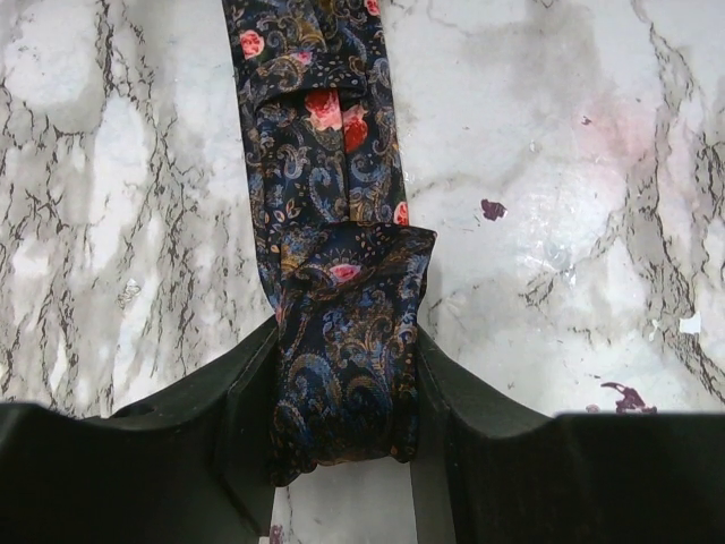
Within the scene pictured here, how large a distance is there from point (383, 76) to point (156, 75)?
3.85 inches

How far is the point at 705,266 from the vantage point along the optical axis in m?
0.152

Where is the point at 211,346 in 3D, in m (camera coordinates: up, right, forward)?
(-0.025, -0.057, 0.163)

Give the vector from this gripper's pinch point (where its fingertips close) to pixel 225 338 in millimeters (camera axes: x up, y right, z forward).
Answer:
(-4, -45, 14)

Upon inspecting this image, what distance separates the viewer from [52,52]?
195 mm

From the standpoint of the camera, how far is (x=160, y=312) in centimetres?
16.7

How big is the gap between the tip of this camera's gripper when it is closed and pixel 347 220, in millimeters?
39

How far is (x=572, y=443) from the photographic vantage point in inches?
1.28

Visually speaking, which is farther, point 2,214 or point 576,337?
point 2,214

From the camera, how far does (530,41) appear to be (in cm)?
17.4

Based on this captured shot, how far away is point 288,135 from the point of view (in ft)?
0.531

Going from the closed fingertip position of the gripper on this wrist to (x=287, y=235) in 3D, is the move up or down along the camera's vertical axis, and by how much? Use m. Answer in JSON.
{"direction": "up", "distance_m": 0.032}

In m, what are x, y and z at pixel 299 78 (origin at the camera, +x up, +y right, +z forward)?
(0.074, -0.024, 0.164)

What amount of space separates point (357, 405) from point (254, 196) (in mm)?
90

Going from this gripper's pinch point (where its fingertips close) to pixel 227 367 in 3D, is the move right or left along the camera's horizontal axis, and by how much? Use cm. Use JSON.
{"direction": "left", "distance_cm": 2.4}

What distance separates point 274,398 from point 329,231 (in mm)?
53

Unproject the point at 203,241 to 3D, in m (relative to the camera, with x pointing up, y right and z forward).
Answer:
(0.014, -0.063, 0.171)

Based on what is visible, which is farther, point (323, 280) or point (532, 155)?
point (532, 155)

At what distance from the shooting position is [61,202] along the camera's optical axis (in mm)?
180

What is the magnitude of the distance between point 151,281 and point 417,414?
0.124m

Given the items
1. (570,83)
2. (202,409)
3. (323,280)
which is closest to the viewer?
(202,409)

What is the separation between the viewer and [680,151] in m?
0.160

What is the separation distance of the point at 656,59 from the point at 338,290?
15.4 centimetres

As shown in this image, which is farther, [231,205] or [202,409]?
[231,205]

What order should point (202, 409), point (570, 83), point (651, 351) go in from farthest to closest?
point (570, 83) → point (651, 351) → point (202, 409)

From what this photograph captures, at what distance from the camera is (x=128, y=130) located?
184 mm

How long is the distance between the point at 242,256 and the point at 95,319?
62 mm
